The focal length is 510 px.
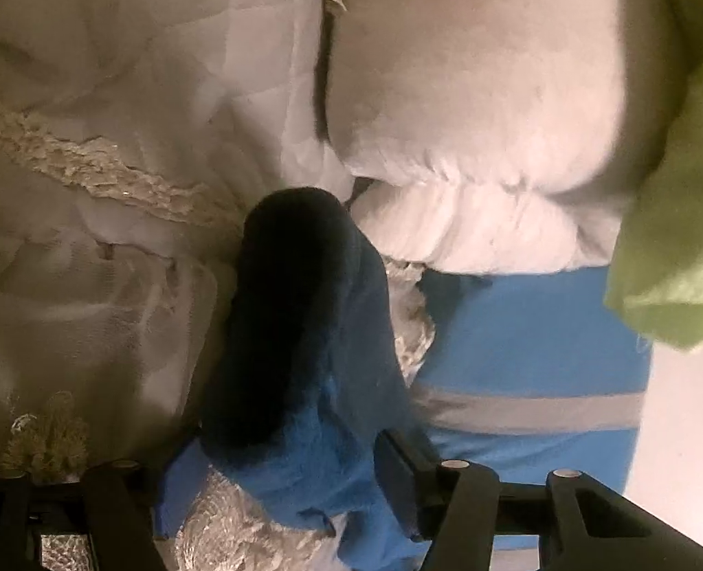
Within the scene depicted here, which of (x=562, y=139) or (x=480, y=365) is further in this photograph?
(x=480, y=365)

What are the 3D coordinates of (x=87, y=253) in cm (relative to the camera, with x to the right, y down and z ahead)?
(-6.8, -0.9, 11.8)

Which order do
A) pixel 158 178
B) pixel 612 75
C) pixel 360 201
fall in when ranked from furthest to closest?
pixel 360 201 → pixel 612 75 → pixel 158 178

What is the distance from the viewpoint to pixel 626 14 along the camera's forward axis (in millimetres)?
189

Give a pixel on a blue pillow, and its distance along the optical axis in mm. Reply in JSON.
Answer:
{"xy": [537, 347], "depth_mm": 524}

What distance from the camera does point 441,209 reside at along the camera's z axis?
0.352 meters

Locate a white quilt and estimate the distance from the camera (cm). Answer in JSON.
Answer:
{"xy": [20, 106], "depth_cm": 9.3}

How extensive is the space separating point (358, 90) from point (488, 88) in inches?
2.47

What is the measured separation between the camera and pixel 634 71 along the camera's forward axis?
0.654 feet

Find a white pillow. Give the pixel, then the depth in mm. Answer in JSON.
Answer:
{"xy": [487, 85], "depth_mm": 206}

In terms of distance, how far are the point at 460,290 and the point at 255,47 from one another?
39.3cm

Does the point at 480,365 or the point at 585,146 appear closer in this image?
the point at 585,146

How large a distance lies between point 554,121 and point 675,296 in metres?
0.103

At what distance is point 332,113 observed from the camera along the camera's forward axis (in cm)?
25.0

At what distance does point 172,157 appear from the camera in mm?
157

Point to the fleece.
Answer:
[295, 359]

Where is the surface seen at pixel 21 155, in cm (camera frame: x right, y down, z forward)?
(-7.5, -3.2, 9.6)

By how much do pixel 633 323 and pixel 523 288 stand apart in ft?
0.946

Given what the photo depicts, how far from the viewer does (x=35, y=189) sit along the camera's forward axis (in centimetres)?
10.1

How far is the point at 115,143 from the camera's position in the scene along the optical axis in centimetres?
12.8

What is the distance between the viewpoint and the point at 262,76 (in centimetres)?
20.5
